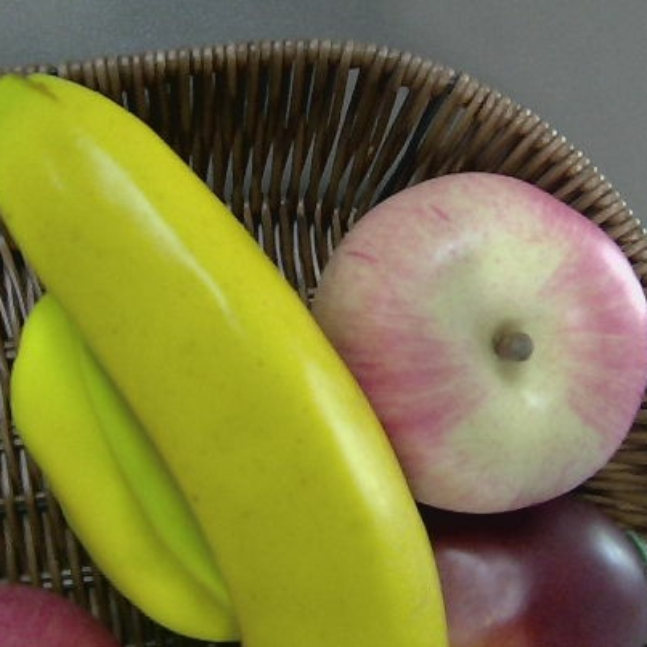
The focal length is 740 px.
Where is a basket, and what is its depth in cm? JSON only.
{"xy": [267, 87], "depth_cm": 20.8}
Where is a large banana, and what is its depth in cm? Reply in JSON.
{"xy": [217, 392], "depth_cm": 13.7}
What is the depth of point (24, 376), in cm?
17.3
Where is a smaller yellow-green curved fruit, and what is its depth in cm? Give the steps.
Position in the image: (100, 472)
Opposite edges: (24, 342), (202, 640)
Size in the image = √((202 − 24)² + (640 − 342)²) = 347 px
Real size ≈ 8.2 cm
Distance from the camera = focal length × real size / size in the image = 740 × 8.2 / 347 = 17.5 cm
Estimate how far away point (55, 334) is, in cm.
17.0
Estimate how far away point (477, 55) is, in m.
0.254
